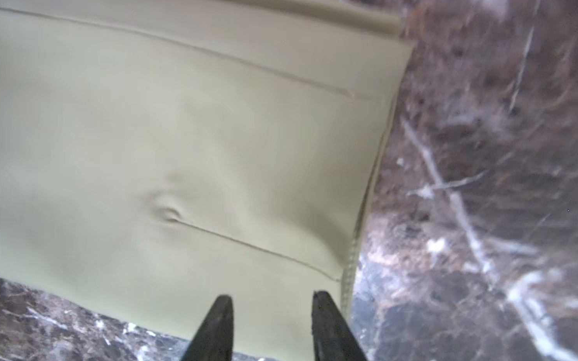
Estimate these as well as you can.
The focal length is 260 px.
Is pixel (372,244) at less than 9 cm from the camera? no
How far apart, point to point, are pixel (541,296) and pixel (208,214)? Best guess: 166 mm.
